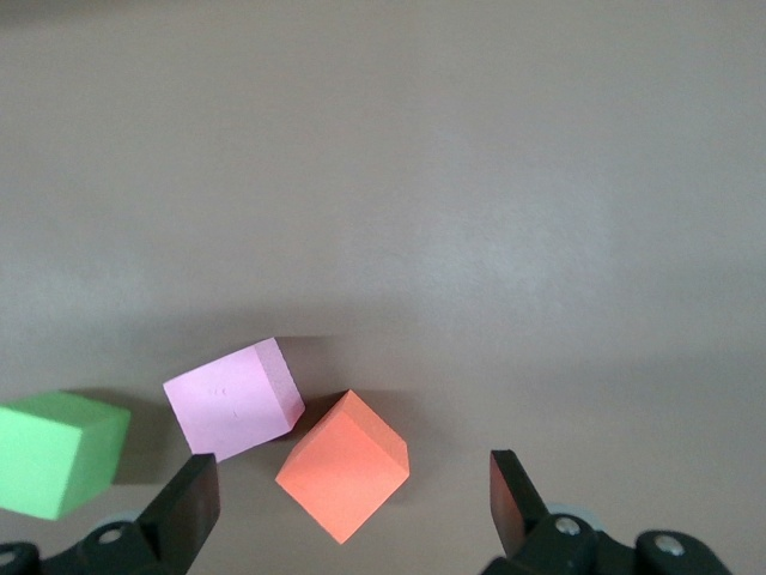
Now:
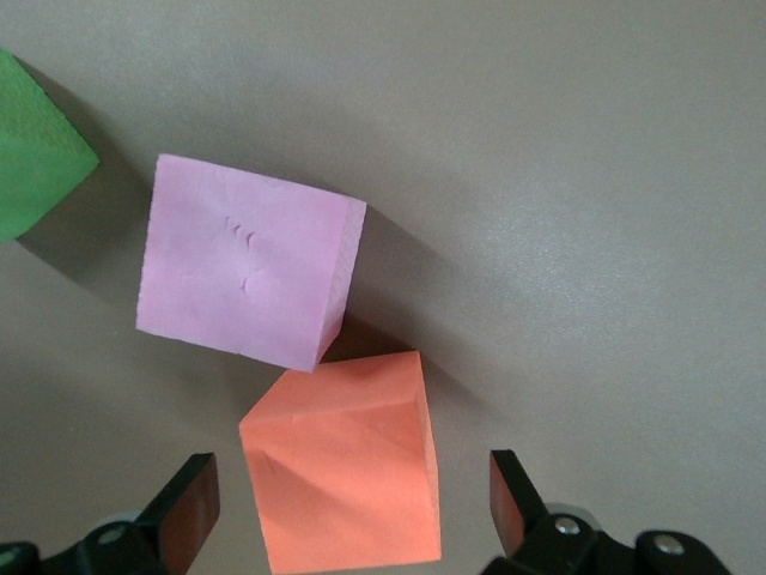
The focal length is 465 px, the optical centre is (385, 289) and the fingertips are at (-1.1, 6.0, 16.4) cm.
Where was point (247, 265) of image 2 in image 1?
[230, 404]
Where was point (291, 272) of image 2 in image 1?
[251, 392]
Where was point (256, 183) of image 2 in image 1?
[210, 367]
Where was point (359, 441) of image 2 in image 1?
[333, 446]
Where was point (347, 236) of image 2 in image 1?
[267, 360]
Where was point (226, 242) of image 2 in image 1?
[215, 400]
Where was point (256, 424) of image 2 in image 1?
[282, 472]
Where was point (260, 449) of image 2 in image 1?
[292, 483]
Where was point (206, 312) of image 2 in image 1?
[226, 437]
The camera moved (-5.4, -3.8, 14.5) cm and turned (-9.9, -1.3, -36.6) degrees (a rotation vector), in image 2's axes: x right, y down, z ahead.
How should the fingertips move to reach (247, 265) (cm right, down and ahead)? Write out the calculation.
In image 1: (230, 404)
Lens distortion: small
With the camera's turn undone = (230, 404) rotated by (9.9, 1.3, 36.6) degrees = (230, 217)
Disparity in y = 217 - 265 = -48 px
Pixels from centre = 217 - 289 = -72 px
Depth = (focal length * move down - pixels from centre * move ahead) / disparity = (465 * (-3.8) - (-72) * 14.5) / (-48) = (-1767 - (-1044)) / (-48) = -723 / (-48) = 15.1 cm
Right of the camera = (x - centre x) * depth / focal length = (247 - 385) * 15.1 / 465 = -4.5 cm
Down from the camera = (y - centre y) * depth / focal length = (265 - 289) * 15.1 / 465 = -0.8 cm
Offset = (right, down, depth) - fingertips = (-4.5, -0.8, 15.1) - (-1.1, 6.0, 16.4) = (-3.4, -6.8, -1.3) cm
Would the fingertips close on that exact spot? no
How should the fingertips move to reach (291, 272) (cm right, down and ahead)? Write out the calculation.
In image 1: (251, 392)
Lens distortion: small
With the camera's turn undone = (251, 392) rotated by (9.9, 1.3, 36.6) degrees = (253, 220)
Disparity in y = 220 - 272 = -52 px
Pixels from centre = 220 - 289 = -69 px
Depth = (focal length * move down - pixels from centre * move ahead) / disparity = (465 * (-3.8) - (-69) * 14.5) / (-52) = (-1767 - (-1000.5)) / (-52) = -766.5 / (-52) = 14.7 cm
Right of the camera = (x - centre x) * depth / focal length = (291 - 385) * 14.7 / 465 = -3.0 cm
Down from the camera = (y - centre y) * depth / focal length = (272 - 289) * 14.7 / 465 = -0.5 cm
Offset = (right, down, depth) - fingertips = (-3.0, -0.5, 14.7) - (-1.1, 6.0, 16.4) = (-1.9, -6.5, -1.7) cm
Would the fingertips close on that exact spot? no
